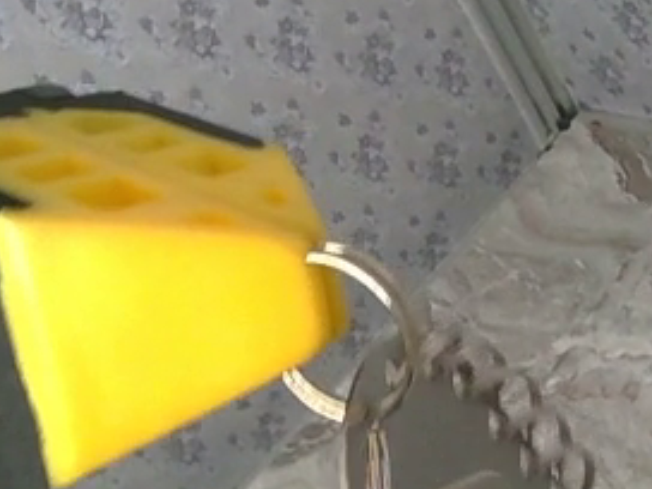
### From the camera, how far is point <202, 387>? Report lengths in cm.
11.4 cm

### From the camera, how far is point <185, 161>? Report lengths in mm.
138 mm

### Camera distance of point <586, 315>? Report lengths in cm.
70.2 cm

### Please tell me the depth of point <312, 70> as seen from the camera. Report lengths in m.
0.791 m

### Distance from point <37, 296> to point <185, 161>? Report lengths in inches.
1.4 in

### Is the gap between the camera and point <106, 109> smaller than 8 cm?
No

